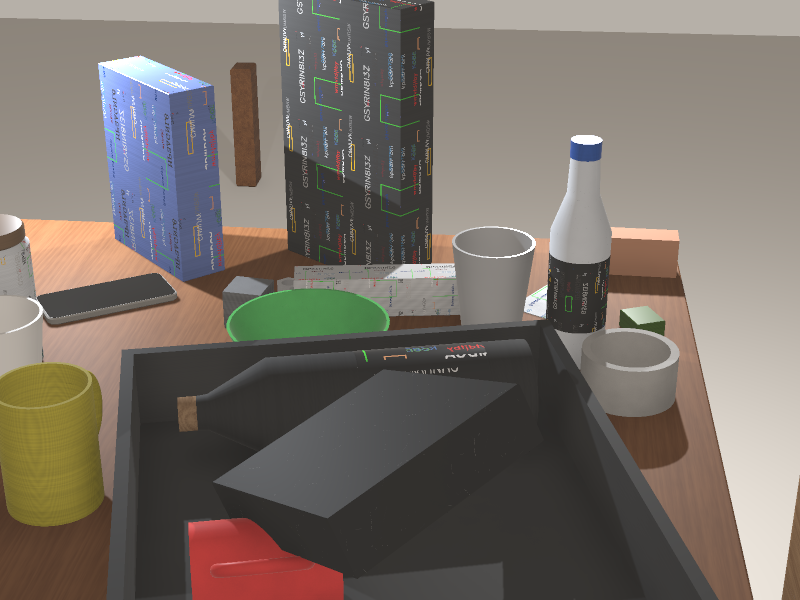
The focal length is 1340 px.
Depth to the mug at column 50, row 443, please. Measure in m. Round it. -> 1.1
How far into the scene is the spot at pixel column 563, row 385, counting from the camera, in m? Round it. -> 1.2
Which would the camera see as farther away: the cup at column 492, row 277 or the spot at pixel column 443, row 209? -> spot at pixel column 443, row 209
How far from the camera would you say the phone at column 105, row 298 is, in m? Round it. -> 1.5
please estimate depth for the box at column 163, row 165
Measure in m. Round it. -> 1.5
Say which is more distant from the camera: the spot at pixel column 36, row 222 or the spot at pixel column 586, row 482. -> spot at pixel column 36, row 222
What's the distance from my viewpoint to the spot at pixel column 577, row 561, in m? Round it. -> 1.0
